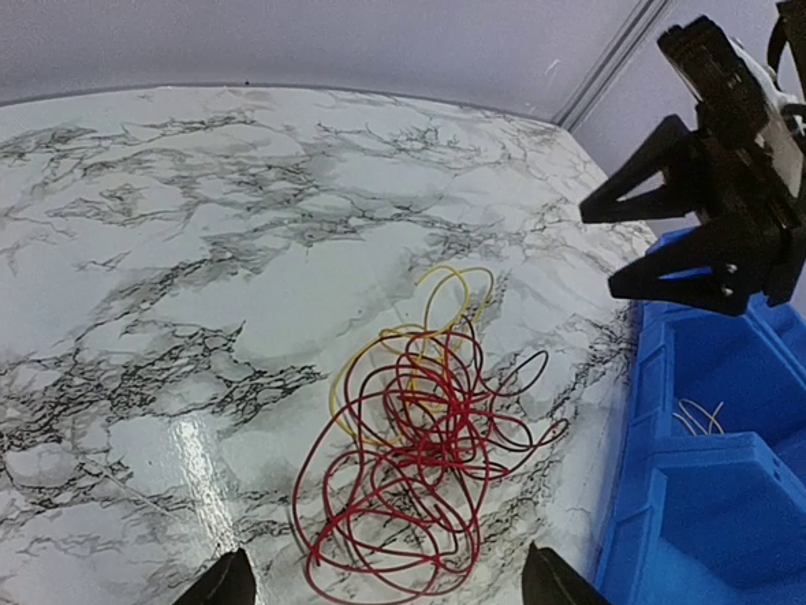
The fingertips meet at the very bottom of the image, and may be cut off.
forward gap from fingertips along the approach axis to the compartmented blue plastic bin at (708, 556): 12 centimeters
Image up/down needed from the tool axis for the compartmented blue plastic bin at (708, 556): down
